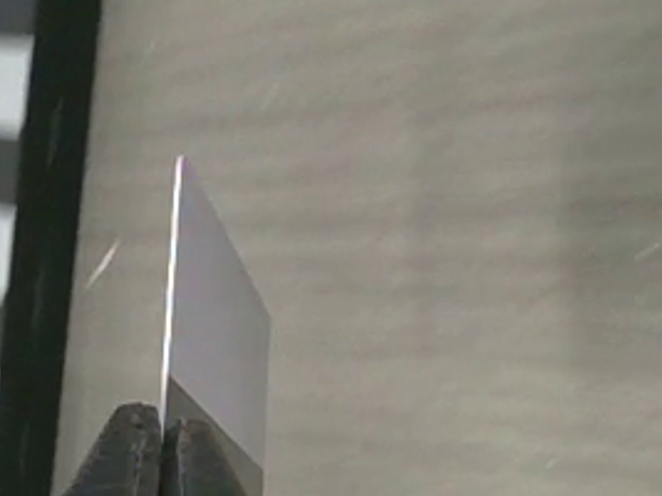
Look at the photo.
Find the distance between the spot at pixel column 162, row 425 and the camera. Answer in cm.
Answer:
About 12.9 cm
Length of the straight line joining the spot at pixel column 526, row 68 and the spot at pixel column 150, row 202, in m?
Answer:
About 0.173 m
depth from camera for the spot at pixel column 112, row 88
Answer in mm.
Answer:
About 465 mm
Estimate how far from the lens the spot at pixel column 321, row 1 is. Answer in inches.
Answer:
About 15.8 in
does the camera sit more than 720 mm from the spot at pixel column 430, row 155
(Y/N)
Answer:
N
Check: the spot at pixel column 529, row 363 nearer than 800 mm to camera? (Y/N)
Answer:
Y
